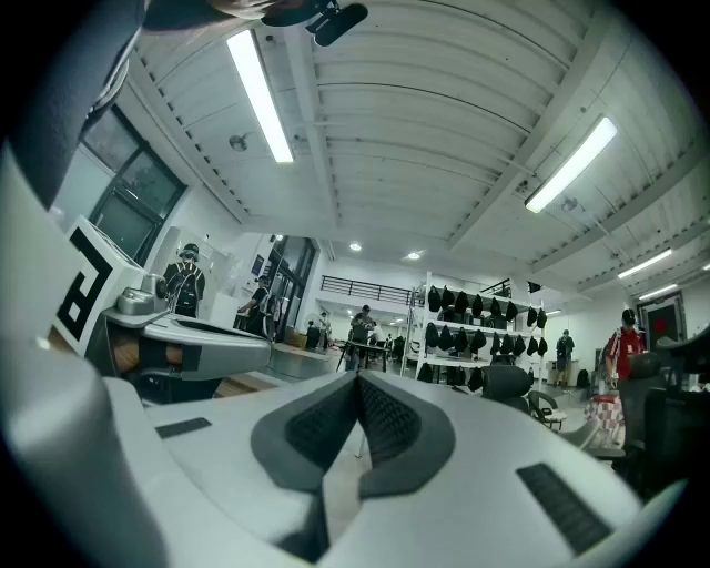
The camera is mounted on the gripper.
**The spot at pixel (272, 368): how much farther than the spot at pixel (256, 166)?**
about 0.85 meters

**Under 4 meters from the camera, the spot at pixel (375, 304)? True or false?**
false

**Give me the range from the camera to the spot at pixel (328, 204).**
about 2.11 meters

